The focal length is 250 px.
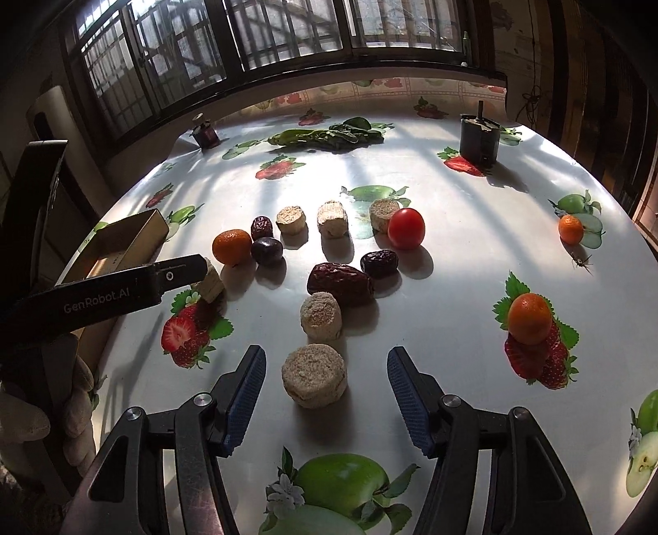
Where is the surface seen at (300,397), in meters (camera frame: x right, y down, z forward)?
(-0.012, 0.055, 0.114)

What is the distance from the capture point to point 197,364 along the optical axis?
16.1 cm

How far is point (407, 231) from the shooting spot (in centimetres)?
17.6

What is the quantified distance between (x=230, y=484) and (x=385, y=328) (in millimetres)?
139

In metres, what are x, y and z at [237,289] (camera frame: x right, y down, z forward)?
(-0.072, 0.005, 0.199)

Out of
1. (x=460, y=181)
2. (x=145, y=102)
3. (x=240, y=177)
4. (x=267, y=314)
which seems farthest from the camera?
(x=145, y=102)

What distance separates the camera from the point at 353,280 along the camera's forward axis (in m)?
0.157

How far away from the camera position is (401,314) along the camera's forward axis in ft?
0.523

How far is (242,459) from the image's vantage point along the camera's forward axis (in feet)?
0.381

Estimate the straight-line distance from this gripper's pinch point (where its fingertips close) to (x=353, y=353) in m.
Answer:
0.026

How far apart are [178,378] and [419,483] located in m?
0.173

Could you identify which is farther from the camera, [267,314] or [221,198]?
[221,198]

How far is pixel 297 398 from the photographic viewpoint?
0.382 ft

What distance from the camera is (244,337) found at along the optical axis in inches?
6.68

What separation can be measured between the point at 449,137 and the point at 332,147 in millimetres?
200

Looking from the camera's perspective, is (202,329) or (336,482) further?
(202,329)

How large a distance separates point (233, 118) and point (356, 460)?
762 mm

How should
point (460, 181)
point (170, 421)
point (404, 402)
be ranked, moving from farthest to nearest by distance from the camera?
point (460, 181)
point (404, 402)
point (170, 421)

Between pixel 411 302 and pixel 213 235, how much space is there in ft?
0.702

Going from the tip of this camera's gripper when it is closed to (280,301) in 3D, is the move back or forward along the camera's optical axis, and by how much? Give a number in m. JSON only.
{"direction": "forward", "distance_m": 0.055}

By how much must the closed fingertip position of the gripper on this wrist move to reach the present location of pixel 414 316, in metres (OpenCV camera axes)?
(0.057, -0.016, 0.027)

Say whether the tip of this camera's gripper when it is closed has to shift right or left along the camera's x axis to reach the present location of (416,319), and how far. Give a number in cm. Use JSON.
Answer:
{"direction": "right", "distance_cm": 5.8}

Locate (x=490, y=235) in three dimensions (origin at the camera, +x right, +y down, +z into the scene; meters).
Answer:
(0.148, -0.044, 0.187)

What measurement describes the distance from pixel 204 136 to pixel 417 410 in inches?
27.83

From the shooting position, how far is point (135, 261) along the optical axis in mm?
236

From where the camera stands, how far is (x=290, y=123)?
1.634ft
